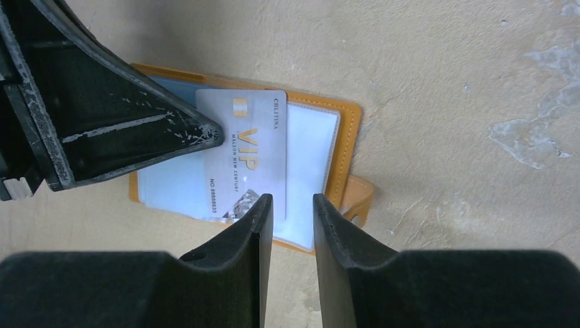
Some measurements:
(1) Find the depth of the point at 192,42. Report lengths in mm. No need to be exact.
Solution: 186 millimeters
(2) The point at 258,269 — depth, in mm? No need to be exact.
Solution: 91 millimeters
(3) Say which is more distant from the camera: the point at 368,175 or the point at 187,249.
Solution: The point at 187,249
